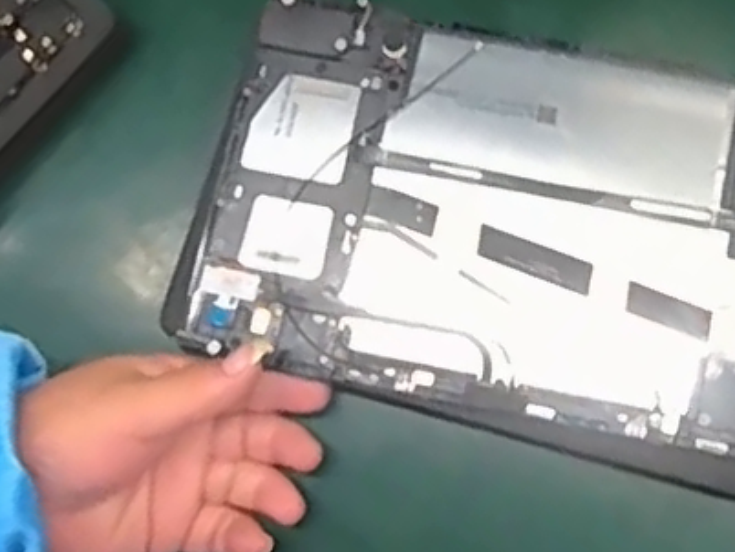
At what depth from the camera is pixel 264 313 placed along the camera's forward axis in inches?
16.03

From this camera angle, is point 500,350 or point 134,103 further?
point 134,103

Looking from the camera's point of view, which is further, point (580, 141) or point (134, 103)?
point (134, 103)

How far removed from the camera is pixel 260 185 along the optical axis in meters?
0.416

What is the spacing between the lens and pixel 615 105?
39.7cm

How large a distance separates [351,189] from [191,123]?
0.358 feet

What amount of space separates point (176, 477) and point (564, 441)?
14.8cm

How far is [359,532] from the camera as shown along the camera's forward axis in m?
0.417

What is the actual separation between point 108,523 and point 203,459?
4.0 cm

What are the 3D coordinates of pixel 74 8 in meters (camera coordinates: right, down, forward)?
(-0.122, -0.114, 0.451)

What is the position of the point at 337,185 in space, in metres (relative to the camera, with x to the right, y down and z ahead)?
(-0.011, -0.036, 0.410)

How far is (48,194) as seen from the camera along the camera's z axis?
1.542ft

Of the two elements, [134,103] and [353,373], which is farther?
[134,103]

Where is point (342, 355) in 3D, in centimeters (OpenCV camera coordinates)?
(-0.8, 3.0, 40.0)

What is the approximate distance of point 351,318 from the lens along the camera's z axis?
1.313ft

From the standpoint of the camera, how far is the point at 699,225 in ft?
1.256

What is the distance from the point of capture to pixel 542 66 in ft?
1.324

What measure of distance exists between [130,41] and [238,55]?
1.84 inches

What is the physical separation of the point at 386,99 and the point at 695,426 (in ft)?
0.581

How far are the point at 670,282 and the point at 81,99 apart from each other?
25.7 centimetres

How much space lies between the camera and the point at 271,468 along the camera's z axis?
40.6cm
